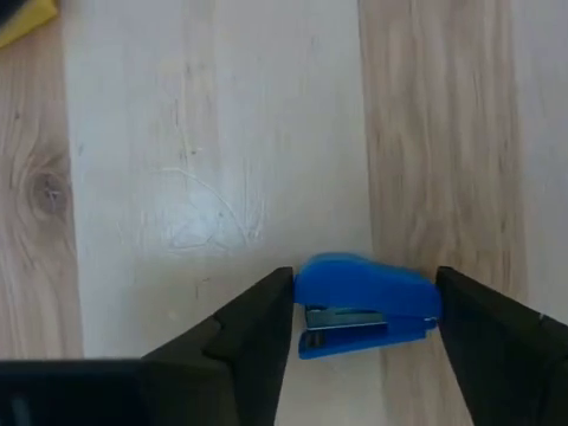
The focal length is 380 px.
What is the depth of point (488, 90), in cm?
11.5
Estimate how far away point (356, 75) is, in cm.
11.3
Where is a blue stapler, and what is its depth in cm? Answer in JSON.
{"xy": [370, 302], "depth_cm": 9.9}
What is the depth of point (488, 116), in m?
0.12
